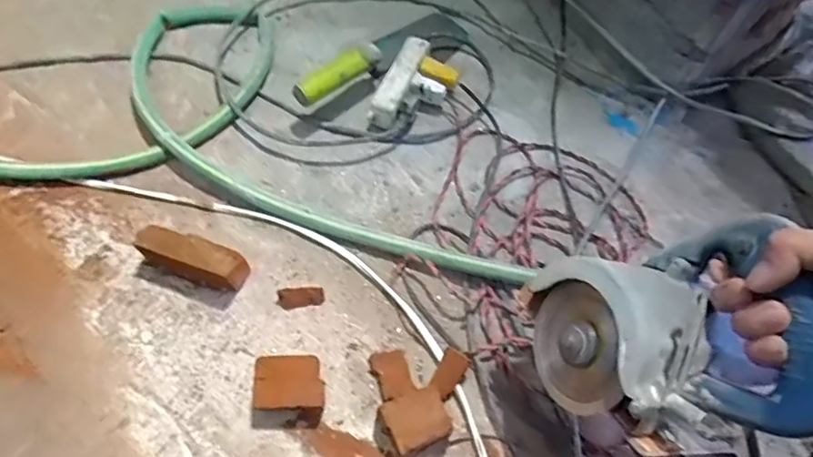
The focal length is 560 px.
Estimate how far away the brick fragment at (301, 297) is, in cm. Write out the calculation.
Edges: (277, 300), (324, 294)
Actual size ≈ 4.9 cm
Size in pixels = √((324 − 277)² + (300 − 294)²) = 47 px
Distance from the camera = focal length × actual size / size in pixels = 560 × 4.9 / 47 = 58.4 cm
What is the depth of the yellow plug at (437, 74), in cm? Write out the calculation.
Edges: (421, 63), (458, 81)
Actual size ≈ 5.2 cm
Size in pixels = √((458 − 421)² + (81 − 63)²) = 41 px
Distance from the camera = focal length × actual size / size in pixels = 560 × 5.2 / 41 = 71.0 cm
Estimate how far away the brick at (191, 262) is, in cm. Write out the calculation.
Edges: (135, 235), (246, 279)
Actual size ≈ 12.2 cm
Size in pixels = √((246 − 135)² + (279 − 235)²) = 119 px
Distance from the camera = focal length × actual size / size in pixels = 560 × 12.2 / 119 = 57.4 cm
